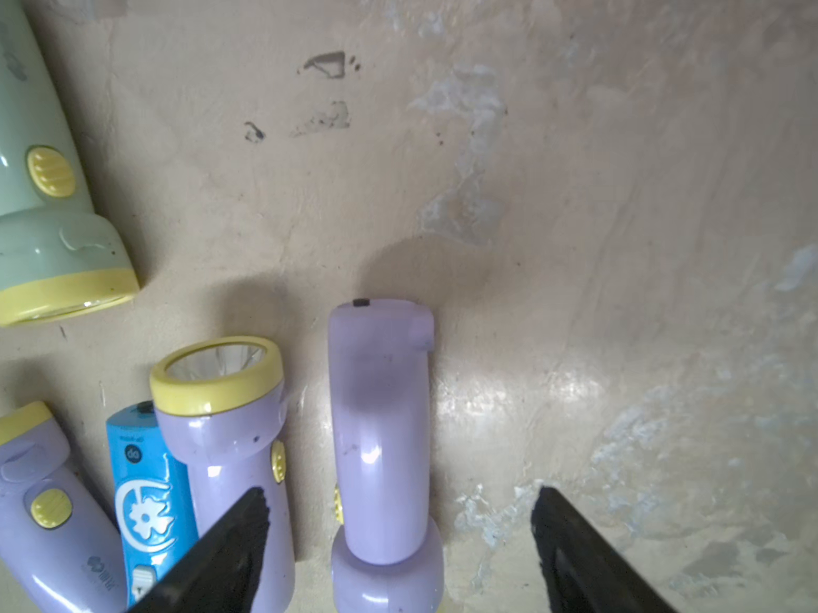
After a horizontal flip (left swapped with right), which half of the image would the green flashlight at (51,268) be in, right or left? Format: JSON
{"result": "right"}
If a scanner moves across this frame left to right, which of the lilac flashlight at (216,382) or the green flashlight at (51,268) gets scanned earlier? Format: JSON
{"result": "the green flashlight"}
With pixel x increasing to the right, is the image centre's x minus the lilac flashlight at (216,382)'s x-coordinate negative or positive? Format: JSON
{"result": "positive"}
